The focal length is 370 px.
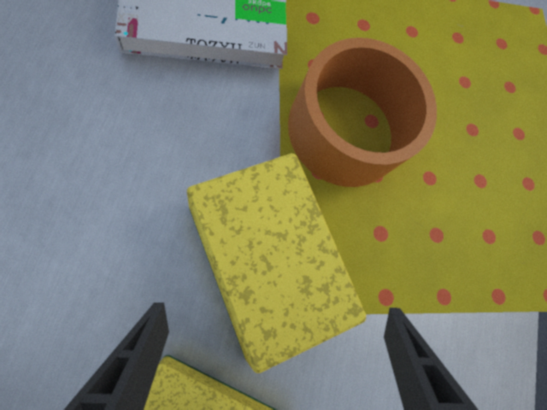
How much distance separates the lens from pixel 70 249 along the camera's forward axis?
226 millimetres

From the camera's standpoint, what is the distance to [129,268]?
229mm

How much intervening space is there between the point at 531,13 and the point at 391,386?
14.48 inches

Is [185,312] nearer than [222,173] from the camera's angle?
Yes

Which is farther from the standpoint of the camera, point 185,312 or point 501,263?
point 501,263

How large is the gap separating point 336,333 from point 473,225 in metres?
0.155

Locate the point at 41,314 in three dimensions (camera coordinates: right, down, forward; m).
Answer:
(-0.136, 0.064, 0.214)

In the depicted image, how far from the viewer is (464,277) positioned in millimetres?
270

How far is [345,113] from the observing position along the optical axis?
28.7 cm

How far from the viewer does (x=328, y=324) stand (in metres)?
0.203

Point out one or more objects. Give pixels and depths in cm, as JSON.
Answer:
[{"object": "sponge", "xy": [273, 260], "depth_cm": 20.6}]

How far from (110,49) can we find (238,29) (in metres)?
0.094

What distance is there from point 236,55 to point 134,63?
0.242 ft

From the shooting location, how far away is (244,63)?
11.01 inches

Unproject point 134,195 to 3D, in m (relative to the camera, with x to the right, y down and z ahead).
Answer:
(-0.092, -0.006, 0.241)

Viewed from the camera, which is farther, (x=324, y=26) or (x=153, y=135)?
(x=324, y=26)

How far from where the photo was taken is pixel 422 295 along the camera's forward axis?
0.855 feet

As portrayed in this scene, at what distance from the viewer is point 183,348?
0.734ft
